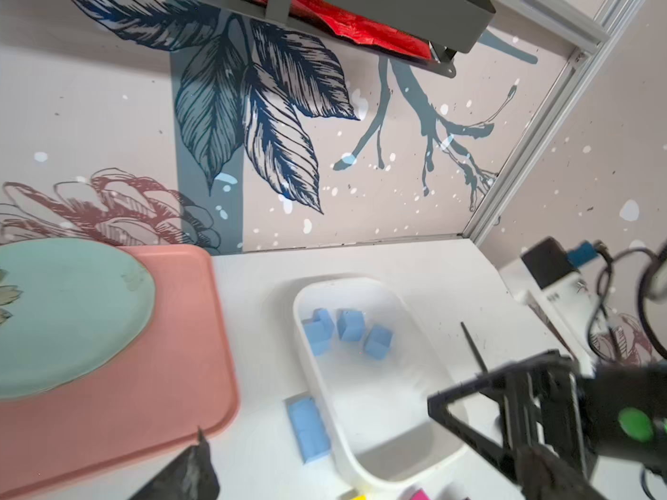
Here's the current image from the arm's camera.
Which edge of the photo, right or left, is the green plate located at (31, 313) nearer to?
left
Hit the pink tray located at (13, 449) from its left side, as seen in the image: would it move toward the picture's middle?
yes
Say the pink tray located at (13, 449) is blown leftward. Does it drift toward the middle or the edge of the image?
the edge
